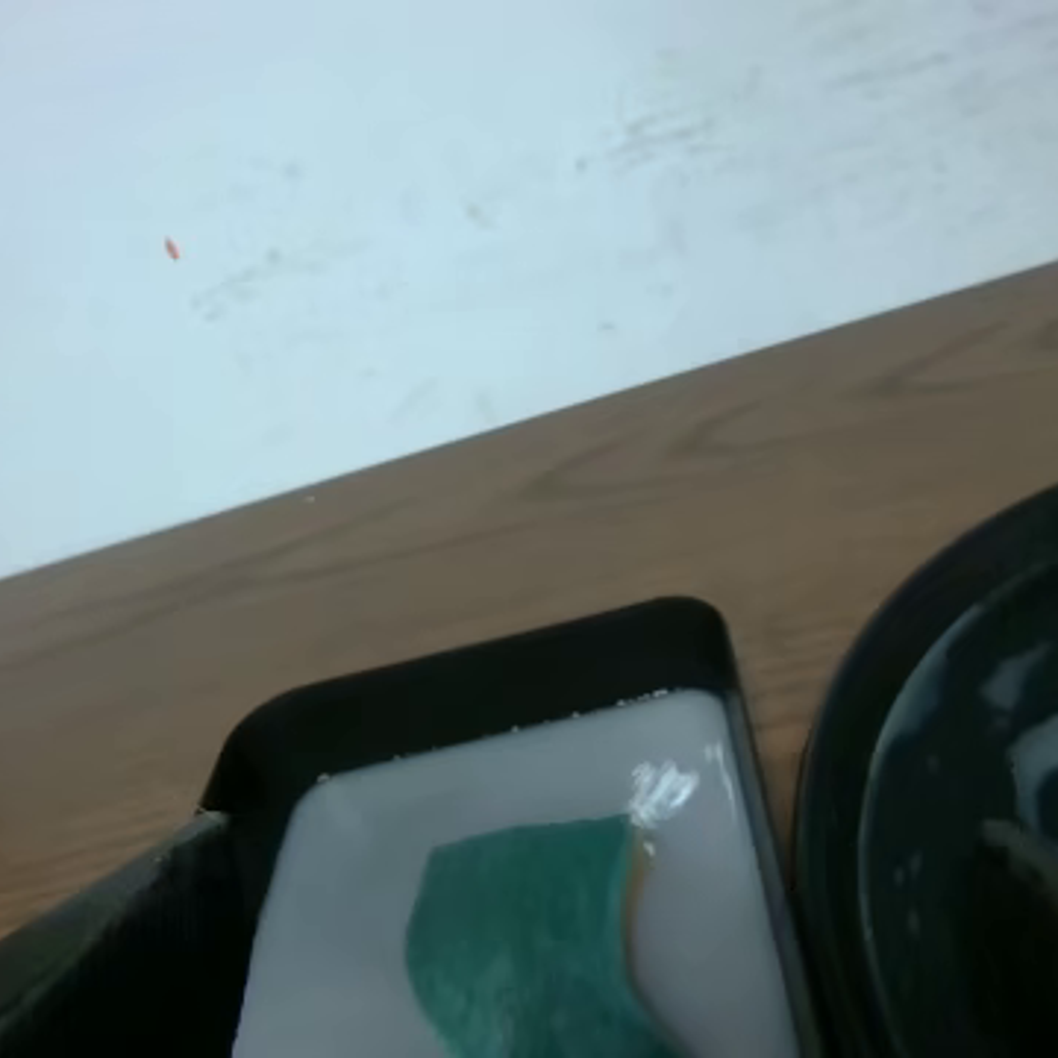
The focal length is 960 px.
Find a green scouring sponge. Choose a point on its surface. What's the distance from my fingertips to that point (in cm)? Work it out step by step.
Where the fingertips would meet: pixel (593, 867), depth ≈ 9.5 cm
Green scouring sponge: pixel (527, 886), depth ≈ 26.6 cm
Forward = object depth - fingertip depth = 26.6 - 9.5 = 17.1 cm
Right of the fingertips ≈ -2.0 cm
Down from the fingertips ≈ 6.6 cm
Straight-line distance = sqrt(forward^2 + right^2 + down^2) = sqrt(17.1^2 + (-2.0)^2 + 6.6^2) = 18.4 cm
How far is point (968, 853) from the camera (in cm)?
26.7
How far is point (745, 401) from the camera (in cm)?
55.5
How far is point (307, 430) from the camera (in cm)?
60.6
